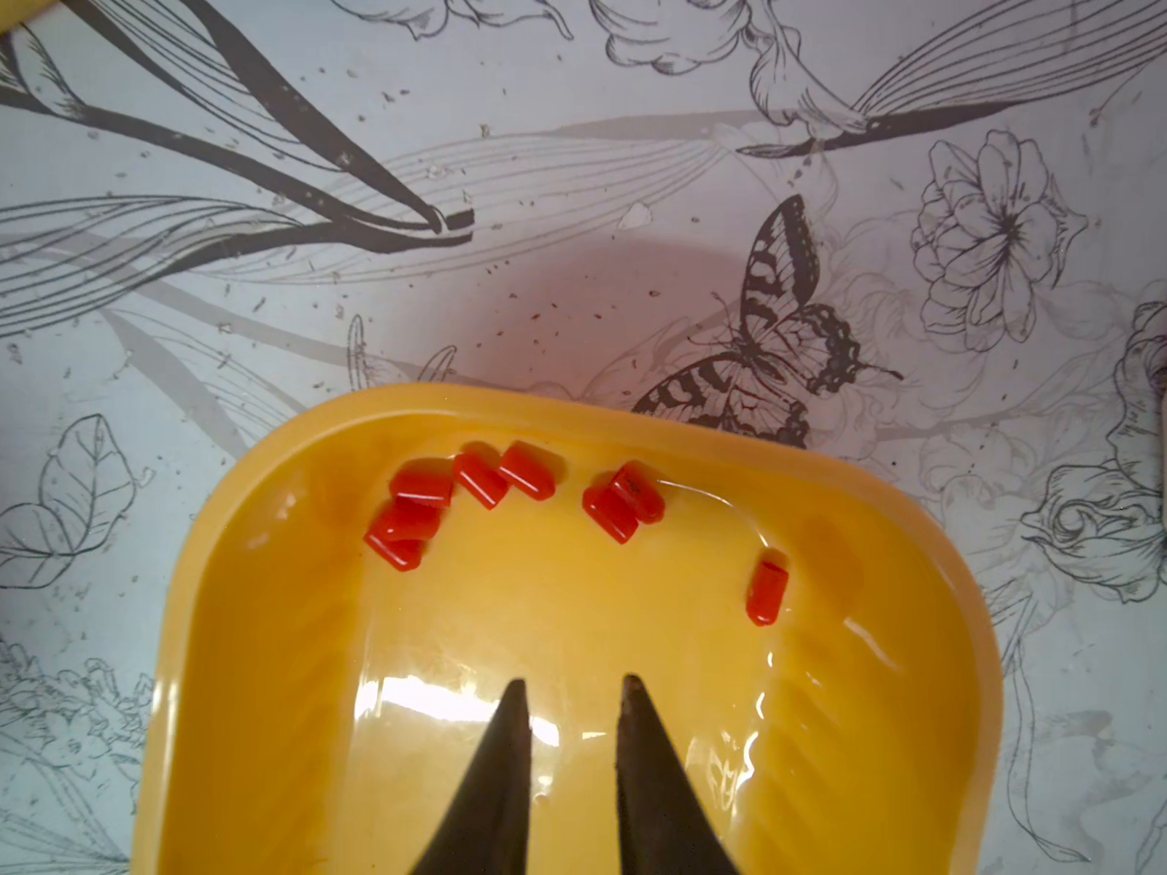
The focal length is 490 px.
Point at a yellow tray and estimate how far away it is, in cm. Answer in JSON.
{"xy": [334, 666], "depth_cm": 14.8}
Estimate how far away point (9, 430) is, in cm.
15.5
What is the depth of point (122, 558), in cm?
15.8
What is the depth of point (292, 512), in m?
0.11
